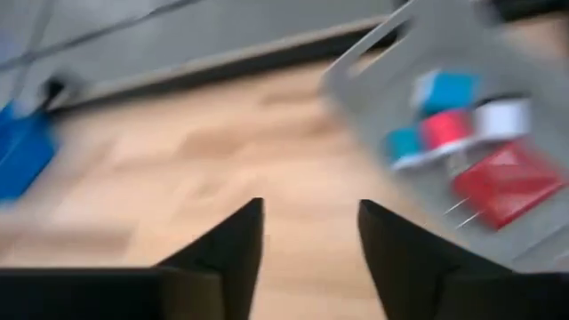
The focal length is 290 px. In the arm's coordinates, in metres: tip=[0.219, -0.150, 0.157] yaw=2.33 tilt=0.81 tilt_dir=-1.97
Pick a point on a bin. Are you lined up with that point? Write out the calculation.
Bin: pixel (356, 80)
Spot straight below the gripper: (372, 247)
Error right in the image ≈ 0.007 m (measured parallel to the ground, though from here the point appears left of the landing spot)
Error up in the image ≈ 0.145 m
Image right, in the arm's axes = (cos(yaw), sin(yaw)) = (cos(2.33), sin(2.33)) = (-0.688, 0.725)
Image up, in the arm's axes = (-sin(yaw), cos(yaw)) = (-0.725, -0.688)
Move = error right × image right + error up × image up = 0.007 × (-0.688, 0.725) + 0.145 × (-0.725, -0.688) = (-0.110, -0.095) m
Goal = tip + move = (0.219, -0.150) + (-0.110, -0.095) = (0.109, -0.245) m
Distance to move = √((-0.110)² + (-0.095)²) = 0.145 m
Lined up (within 0.02 m)? 0.145 ≥ 0.02, so no
